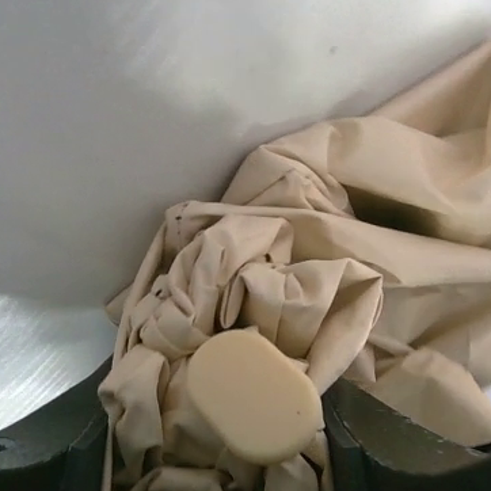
To carry the pale round end cap at <251, 394> over to the bunched beige canopy, should the arm head toward the left side of the frame?
a: no
b: yes
a
Which side of the bunched beige canopy is its far side from the gripper, right or left, as the camera sees it?
a: left
b: right
b
Would the pale round end cap at <251, 394> need a longer hook than the bunched beige canopy to pull it in to the camera?
a: no
b: yes
a
